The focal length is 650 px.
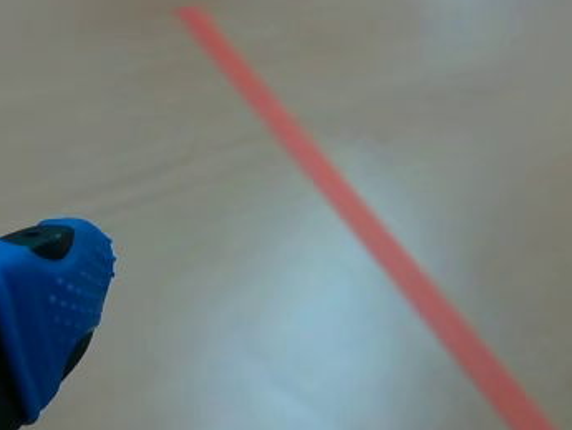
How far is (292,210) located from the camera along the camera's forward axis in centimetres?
39.1

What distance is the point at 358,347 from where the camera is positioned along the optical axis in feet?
1.093

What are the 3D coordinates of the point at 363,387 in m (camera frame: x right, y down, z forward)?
(0.038, 0.085, 0.319)

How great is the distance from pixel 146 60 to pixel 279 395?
27.2 centimetres

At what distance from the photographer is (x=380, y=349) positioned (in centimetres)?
33.3

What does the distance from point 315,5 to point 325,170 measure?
0.603 feet

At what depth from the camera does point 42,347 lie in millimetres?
96

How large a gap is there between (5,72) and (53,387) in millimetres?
411

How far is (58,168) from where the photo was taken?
40.4cm

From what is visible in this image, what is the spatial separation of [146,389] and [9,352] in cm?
23.6

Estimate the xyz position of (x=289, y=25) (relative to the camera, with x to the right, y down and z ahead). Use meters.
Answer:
(0.003, -0.148, 0.511)

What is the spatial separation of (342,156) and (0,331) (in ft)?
1.130

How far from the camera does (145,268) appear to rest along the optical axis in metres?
0.360

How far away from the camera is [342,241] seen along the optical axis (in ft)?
1.234

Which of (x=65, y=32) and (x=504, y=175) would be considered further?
(x=65, y=32)

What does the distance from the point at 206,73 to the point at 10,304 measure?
39.7 centimetres

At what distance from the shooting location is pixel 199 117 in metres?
0.439

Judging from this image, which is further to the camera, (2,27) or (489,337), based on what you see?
(2,27)

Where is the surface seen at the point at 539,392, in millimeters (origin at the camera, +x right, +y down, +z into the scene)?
(127, 89, 320)

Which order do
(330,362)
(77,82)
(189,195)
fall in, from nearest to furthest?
(330,362), (189,195), (77,82)

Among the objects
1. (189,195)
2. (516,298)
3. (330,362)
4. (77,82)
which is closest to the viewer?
(330,362)

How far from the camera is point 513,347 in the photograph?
33.6 centimetres
